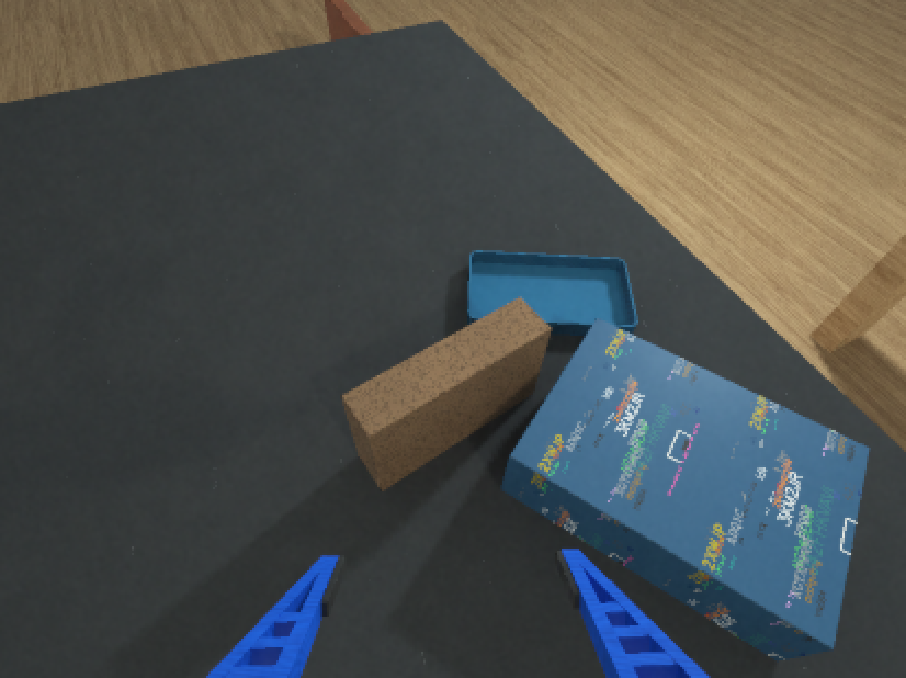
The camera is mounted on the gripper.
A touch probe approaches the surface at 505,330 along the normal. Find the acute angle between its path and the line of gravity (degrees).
0

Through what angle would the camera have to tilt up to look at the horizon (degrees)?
54

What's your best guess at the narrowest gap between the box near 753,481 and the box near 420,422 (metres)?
0.022

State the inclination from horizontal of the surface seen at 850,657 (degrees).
0

